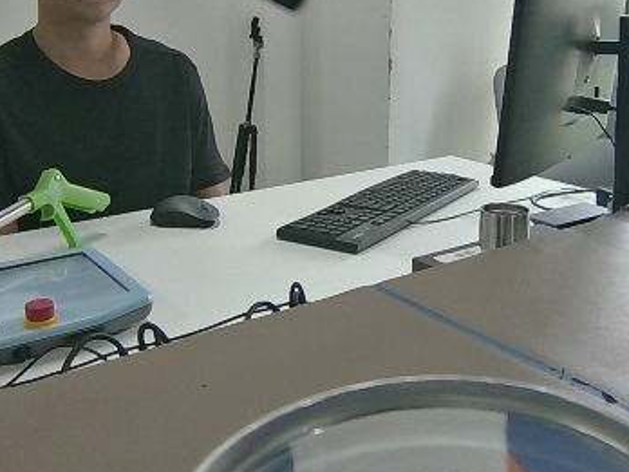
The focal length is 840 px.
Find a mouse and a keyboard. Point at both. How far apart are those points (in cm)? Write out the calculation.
Mouse: pixel (183, 210), depth ~ 129.6 cm
Keyboard: pixel (380, 210), depth ~ 134.0 cm
Difference in the image plane ~ 30.4 cm
Depth difference = 134.0 - 129.6 = 4.4 cm
Total distance = sqrt(difference in the image plane**2 + depth difference**2) = sqrt(30.4**2 + 4.4**2) = 30.7 cm
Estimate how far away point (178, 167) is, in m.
1.479
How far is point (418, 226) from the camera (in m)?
1.309
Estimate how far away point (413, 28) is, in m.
2.470
